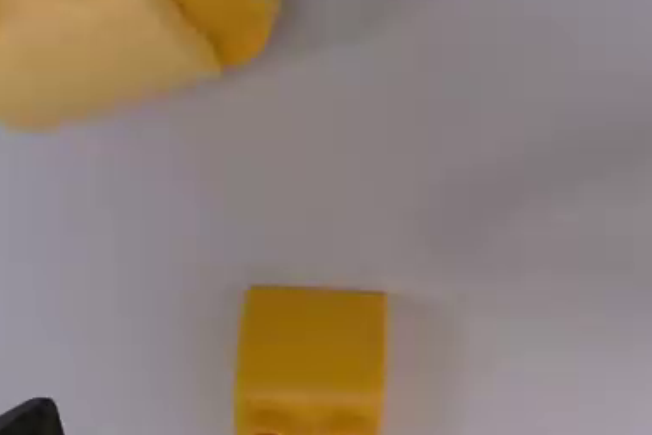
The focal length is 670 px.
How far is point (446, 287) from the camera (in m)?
0.16
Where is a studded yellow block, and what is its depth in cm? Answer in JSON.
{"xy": [309, 372], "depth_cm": 14.3}
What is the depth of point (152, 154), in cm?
14.2
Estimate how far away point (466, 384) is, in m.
0.17
